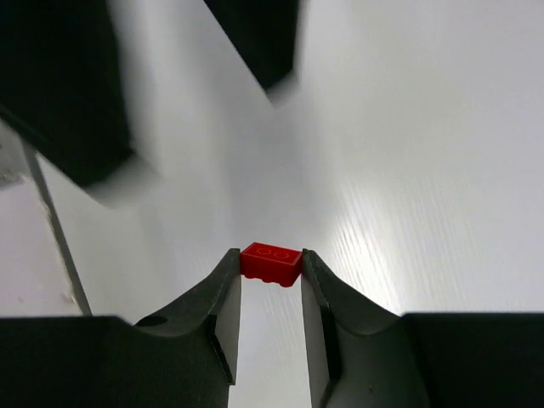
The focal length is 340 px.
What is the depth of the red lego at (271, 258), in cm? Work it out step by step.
Actual size: about 1.6 cm
Edge pixels: (266, 282), (274, 245)
Apparent size = sqrt((274 - 266)^2 + (282 - 245)^2) = 38 px
Distance = focal length * actual size / apparent size = 340 * 1.6 / 38 = 14.3 cm
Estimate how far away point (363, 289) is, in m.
0.30
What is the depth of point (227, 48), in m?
0.29
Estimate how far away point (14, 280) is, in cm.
33.1
